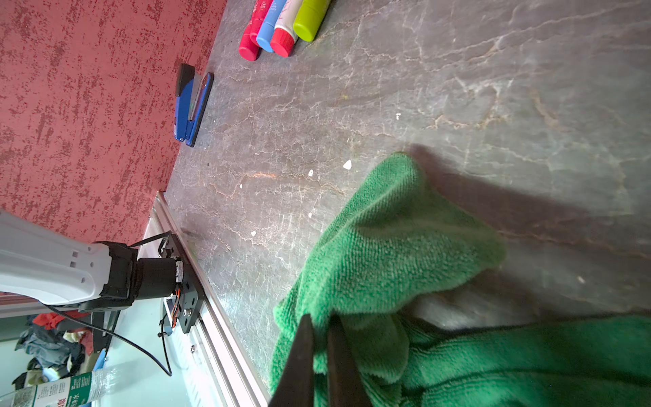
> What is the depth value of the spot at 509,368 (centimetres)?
11.6 centimetres
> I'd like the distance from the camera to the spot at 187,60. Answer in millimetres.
571 millimetres
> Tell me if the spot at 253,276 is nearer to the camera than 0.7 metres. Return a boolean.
true
